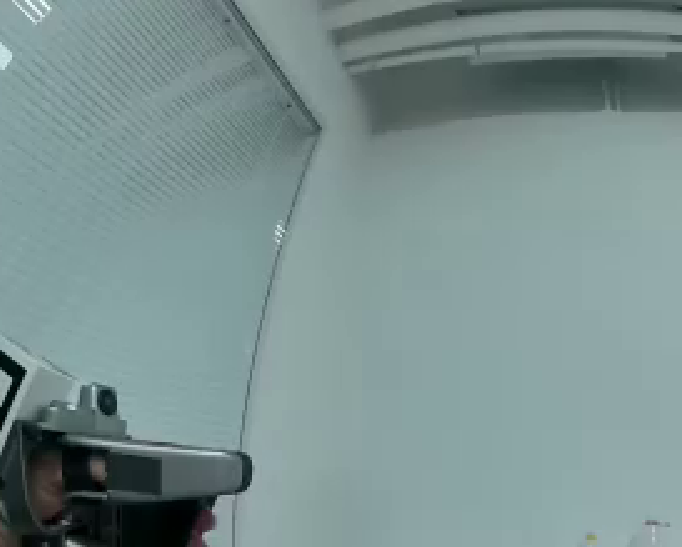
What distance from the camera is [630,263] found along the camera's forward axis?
40.33 inches

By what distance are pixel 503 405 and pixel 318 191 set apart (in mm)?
1079

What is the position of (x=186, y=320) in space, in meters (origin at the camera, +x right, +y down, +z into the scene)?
(-0.422, 0.112, 1.103)

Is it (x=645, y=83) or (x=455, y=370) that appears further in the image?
(x=645, y=83)

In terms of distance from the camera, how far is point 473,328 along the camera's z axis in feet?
3.958

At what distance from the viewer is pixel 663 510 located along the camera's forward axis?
62.2 cm

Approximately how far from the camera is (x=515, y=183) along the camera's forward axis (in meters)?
1.416

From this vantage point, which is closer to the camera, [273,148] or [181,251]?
[181,251]

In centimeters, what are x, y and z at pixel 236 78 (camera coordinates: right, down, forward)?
(-37.0, -62.7, 132.2)

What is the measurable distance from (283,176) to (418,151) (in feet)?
2.098

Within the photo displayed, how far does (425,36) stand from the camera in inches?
61.26

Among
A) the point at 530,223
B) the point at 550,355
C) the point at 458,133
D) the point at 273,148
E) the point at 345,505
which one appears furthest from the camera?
the point at 458,133

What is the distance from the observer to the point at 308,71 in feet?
5.245

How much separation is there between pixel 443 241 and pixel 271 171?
657 millimetres

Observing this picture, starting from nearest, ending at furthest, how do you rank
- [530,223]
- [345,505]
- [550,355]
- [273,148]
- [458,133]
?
[550,355] < [345,505] < [530,223] < [273,148] < [458,133]

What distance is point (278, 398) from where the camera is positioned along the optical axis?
128.8 cm

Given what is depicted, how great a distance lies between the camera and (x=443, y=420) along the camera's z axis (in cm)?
110.8

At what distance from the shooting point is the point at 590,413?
2.862 feet

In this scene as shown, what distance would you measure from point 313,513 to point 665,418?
3.996 feet

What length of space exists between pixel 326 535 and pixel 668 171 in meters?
1.870

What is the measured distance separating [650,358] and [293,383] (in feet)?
3.944

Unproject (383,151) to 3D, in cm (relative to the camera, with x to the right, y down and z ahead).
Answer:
(17.4, -57.9, 187.5)
